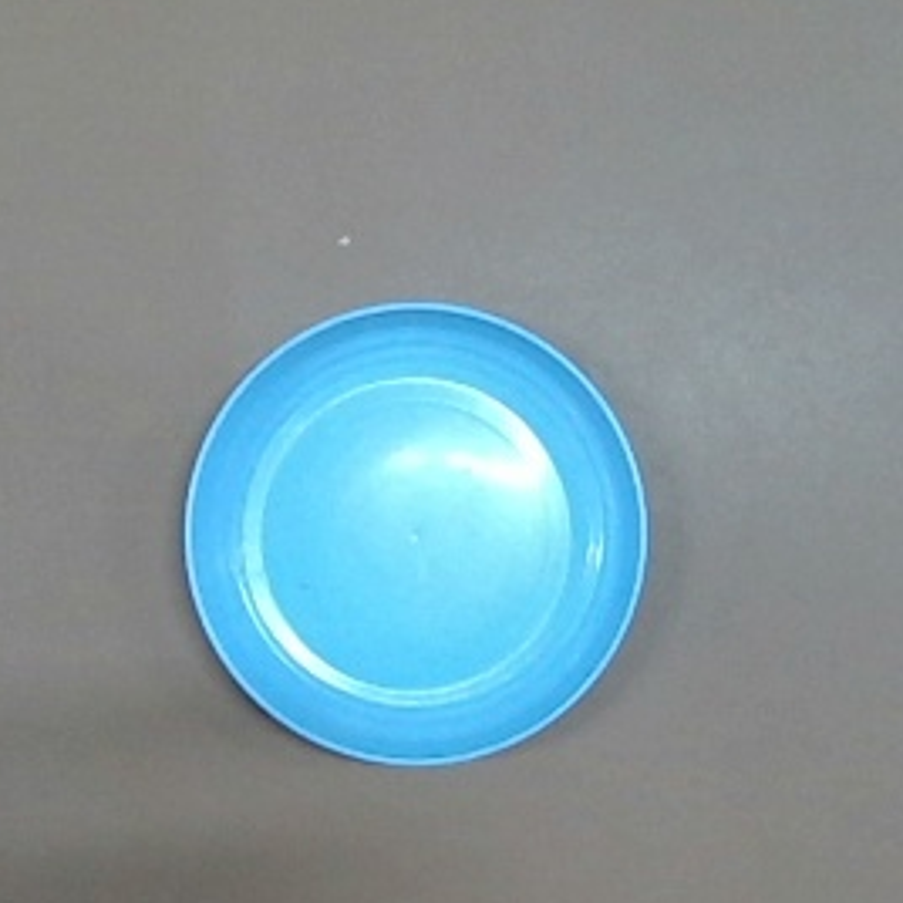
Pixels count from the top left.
The plate at (x=412, y=500) is approximately 7.8 inches in width.
The plate at (x=412, y=500) lies at roughly 22.6 inches from the camera.
